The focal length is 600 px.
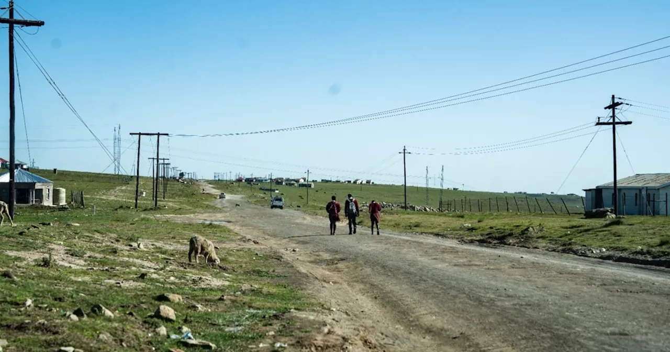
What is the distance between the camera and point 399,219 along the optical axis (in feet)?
163

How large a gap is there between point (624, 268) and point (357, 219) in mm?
32413

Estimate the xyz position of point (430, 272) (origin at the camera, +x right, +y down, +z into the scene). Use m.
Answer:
(2.65, 2.66, 16.59)

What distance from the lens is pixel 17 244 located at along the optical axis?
606 inches

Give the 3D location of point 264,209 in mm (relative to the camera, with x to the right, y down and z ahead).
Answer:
(-8928, 4184, 75312)

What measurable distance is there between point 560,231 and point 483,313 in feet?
64.3

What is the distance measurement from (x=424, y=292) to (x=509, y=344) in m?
4.75

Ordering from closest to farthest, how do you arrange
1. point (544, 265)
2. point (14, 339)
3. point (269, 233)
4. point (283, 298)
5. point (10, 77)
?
1. point (14, 339)
2. point (283, 298)
3. point (544, 265)
4. point (10, 77)
5. point (269, 233)

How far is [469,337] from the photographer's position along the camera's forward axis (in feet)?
30.8

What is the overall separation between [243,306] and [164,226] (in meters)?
24.7

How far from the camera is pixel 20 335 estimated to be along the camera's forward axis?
277 inches

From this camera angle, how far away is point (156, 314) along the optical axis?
8.96 meters

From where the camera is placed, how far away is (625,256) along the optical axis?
2000 centimetres

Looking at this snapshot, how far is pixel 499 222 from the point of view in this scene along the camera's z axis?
3759cm

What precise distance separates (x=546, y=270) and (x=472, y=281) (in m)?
2.98

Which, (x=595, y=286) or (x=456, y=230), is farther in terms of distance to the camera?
(x=456, y=230)

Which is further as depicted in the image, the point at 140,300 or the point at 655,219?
the point at 655,219

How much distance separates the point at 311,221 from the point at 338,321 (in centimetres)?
3706

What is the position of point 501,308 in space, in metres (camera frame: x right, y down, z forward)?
(3.12, 2.48, 11.18)

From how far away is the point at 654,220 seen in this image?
34.8 meters

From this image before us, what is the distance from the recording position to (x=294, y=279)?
1545 cm

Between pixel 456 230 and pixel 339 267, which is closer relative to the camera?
pixel 339 267

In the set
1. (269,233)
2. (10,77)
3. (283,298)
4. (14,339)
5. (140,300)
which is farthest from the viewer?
(269,233)
